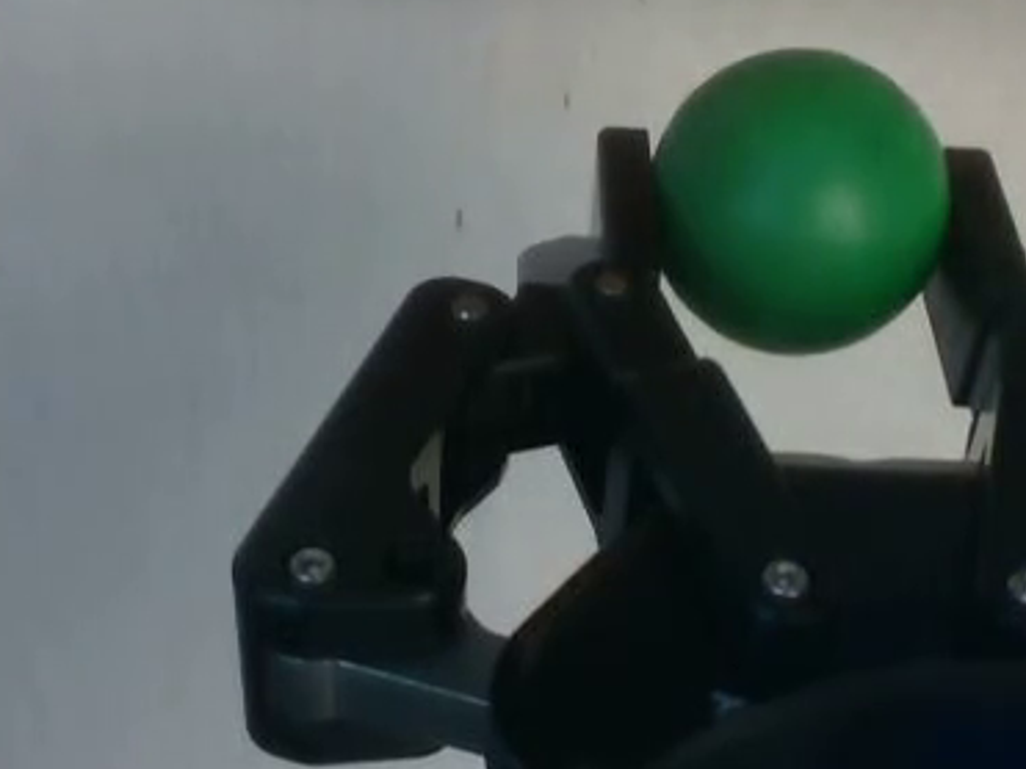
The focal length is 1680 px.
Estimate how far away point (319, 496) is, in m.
0.16
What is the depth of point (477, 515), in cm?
46.7
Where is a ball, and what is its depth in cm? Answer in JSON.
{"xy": [800, 170], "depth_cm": 19.6}
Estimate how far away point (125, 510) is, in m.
0.45
